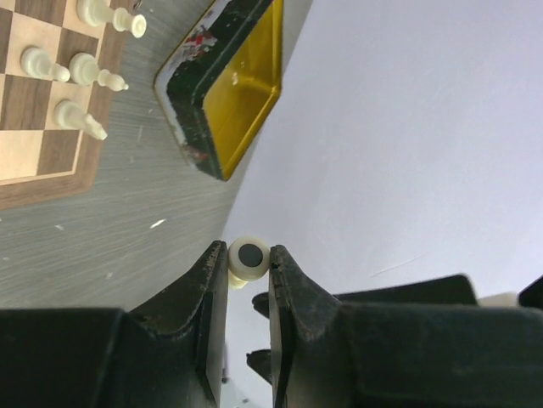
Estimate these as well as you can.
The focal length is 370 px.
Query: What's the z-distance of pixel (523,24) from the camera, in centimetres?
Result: Around 60.6 centimetres
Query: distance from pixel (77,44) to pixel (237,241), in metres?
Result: Around 0.168 metres
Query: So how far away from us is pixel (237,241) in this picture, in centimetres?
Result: Around 14.5 centimetres
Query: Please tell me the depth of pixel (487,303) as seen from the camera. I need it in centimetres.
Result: Around 21.8 centimetres
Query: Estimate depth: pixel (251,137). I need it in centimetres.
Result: Around 50.5 centimetres
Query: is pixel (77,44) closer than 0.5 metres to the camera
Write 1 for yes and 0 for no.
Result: 1
